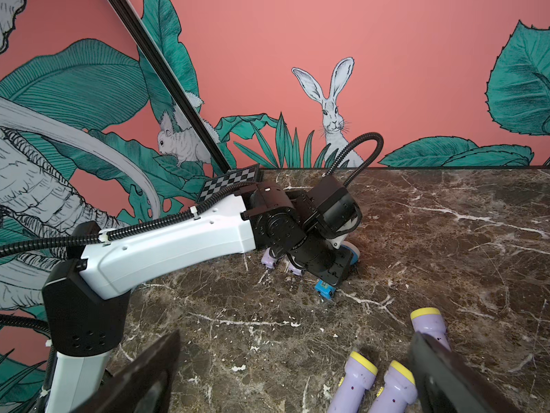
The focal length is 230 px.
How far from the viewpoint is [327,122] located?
683mm

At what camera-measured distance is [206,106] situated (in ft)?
2.862

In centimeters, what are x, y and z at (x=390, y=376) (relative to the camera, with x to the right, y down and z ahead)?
(17.1, 23.3, 32.0)

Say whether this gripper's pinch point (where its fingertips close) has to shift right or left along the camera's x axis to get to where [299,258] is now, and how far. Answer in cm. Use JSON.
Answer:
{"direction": "right", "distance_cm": 3.0}

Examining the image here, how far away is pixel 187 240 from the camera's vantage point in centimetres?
27.3

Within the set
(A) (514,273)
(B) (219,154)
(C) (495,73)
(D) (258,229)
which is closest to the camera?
(D) (258,229)

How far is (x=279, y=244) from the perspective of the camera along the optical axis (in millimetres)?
299

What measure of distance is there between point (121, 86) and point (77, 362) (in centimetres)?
71.3

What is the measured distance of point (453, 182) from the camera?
0.528 metres

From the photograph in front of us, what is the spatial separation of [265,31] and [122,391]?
2.299 ft

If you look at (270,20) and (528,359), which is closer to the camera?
(528,359)

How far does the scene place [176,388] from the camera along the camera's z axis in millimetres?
486

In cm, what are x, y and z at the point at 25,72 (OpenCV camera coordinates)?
(-56.8, -28.6, 58.9)

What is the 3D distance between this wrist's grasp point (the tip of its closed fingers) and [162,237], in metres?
0.221

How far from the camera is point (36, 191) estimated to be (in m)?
0.609

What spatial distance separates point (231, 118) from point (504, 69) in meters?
0.740

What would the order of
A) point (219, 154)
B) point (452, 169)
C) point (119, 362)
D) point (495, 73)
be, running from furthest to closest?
1. point (219, 154)
2. point (119, 362)
3. point (452, 169)
4. point (495, 73)

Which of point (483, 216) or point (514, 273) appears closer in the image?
point (514, 273)

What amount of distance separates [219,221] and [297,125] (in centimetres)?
54.9

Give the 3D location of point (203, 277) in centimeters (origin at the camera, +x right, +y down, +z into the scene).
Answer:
(-19.7, 18.7, 66.0)

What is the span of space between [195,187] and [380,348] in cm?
81.7

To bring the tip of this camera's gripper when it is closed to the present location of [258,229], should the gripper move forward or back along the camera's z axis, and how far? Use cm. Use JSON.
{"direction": "forward", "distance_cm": 19.1}

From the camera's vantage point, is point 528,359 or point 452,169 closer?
point 528,359

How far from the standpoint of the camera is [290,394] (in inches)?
15.47

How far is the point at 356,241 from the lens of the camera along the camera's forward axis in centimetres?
53.3

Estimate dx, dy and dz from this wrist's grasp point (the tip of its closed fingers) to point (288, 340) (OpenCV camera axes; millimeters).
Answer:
(21, 196, 360)

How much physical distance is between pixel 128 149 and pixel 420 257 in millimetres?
851
